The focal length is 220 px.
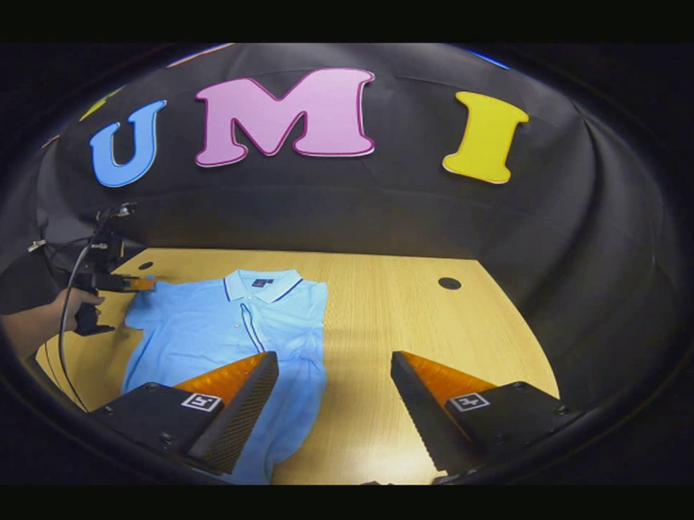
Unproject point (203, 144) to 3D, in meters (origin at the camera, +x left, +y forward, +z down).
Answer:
(0.324, 0.343, -0.321)

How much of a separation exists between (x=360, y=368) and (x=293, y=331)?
13.7 cm

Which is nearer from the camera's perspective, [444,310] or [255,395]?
[255,395]

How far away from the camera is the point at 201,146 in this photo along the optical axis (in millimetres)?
344

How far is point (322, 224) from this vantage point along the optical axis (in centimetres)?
54.5

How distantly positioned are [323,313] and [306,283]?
0.103 meters

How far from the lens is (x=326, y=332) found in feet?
1.190

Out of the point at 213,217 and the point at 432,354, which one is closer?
the point at 432,354

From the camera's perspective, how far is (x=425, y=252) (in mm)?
602

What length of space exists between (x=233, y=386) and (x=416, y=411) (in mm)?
98

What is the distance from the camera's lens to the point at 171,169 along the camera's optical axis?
0.375 m

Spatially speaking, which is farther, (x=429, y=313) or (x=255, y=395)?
(x=429, y=313)

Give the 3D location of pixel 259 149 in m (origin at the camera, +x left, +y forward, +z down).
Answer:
(0.178, 0.376, -0.274)

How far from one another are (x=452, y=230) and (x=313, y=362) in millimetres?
494

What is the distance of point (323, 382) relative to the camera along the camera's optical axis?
268mm

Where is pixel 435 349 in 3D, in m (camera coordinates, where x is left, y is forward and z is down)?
(-0.158, 0.327, 0.173)

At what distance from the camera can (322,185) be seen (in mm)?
458

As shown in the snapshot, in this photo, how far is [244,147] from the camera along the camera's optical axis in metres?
0.371

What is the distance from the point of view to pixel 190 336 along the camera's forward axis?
11.86 inches

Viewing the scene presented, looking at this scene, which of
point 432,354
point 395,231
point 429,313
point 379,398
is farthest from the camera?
point 395,231

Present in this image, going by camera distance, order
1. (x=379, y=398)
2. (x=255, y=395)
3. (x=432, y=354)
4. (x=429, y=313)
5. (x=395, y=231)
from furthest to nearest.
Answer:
(x=395, y=231) > (x=429, y=313) > (x=432, y=354) > (x=379, y=398) > (x=255, y=395)

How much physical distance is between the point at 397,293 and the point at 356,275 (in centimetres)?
11.3

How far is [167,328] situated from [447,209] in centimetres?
70.4
